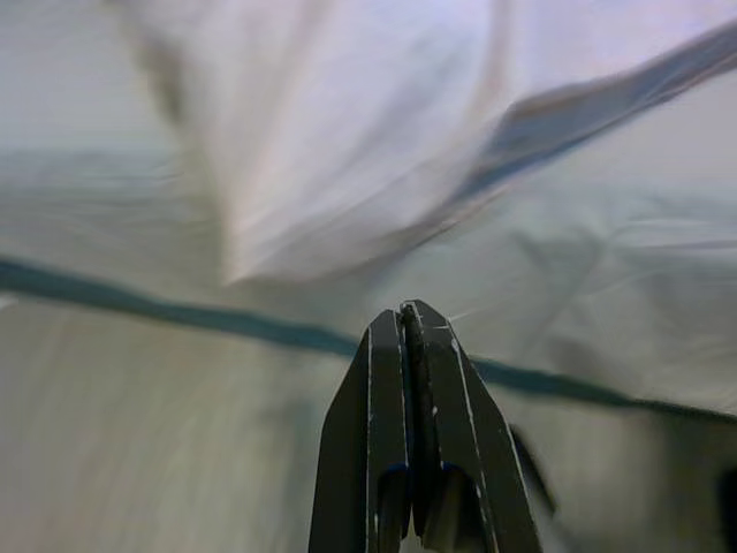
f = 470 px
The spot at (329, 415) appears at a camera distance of 3 in.
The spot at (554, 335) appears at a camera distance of 13 in.
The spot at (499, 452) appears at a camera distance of 3 in.
